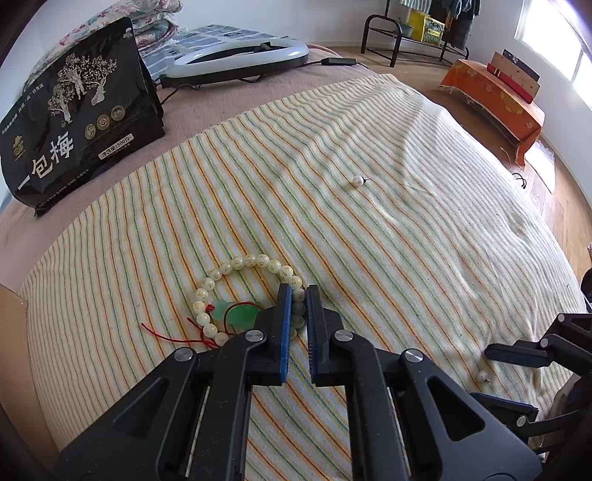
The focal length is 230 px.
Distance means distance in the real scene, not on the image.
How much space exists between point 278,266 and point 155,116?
8.07 inches

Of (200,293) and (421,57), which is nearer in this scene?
(200,293)

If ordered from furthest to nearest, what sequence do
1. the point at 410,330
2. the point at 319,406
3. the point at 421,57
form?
1. the point at 421,57
2. the point at 410,330
3. the point at 319,406

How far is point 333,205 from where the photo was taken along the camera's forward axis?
0.156 metres

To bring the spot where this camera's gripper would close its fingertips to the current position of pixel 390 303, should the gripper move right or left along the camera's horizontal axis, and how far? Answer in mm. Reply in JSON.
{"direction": "right", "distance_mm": 56}

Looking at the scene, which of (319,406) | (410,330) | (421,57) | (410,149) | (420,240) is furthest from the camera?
(421,57)

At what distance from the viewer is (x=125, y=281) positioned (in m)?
0.122

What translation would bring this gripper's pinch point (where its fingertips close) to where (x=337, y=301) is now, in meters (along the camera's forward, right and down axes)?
(-0.007, 0.023, 0.004)

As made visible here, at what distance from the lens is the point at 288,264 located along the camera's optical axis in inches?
5.22

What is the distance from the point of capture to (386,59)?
4.297 feet

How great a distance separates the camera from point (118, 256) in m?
0.130

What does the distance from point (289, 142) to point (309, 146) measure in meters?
0.018

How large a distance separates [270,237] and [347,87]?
9.30 inches

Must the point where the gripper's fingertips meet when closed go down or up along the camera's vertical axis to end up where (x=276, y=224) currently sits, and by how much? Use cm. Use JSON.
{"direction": "up", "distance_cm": 4.0}

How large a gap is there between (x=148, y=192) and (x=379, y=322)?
19.5 centimetres

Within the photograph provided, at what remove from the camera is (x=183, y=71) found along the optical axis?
23.8 centimetres

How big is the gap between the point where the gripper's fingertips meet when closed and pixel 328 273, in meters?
0.022

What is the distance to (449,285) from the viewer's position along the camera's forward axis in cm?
12.9

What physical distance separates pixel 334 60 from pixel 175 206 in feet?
1.158

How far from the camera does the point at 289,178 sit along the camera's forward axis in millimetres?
164

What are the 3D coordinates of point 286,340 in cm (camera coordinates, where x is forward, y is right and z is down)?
(7.8, -0.4, 4.0)

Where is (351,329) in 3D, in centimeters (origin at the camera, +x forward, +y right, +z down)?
(11.6, 3.0, 5.3)

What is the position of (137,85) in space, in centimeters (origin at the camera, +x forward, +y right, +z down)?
(14.7, -15.7, -14.5)

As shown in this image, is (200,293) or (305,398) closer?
(305,398)

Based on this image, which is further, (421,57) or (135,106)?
(421,57)

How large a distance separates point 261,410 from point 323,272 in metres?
0.088

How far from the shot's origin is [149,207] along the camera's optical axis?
151 millimetres
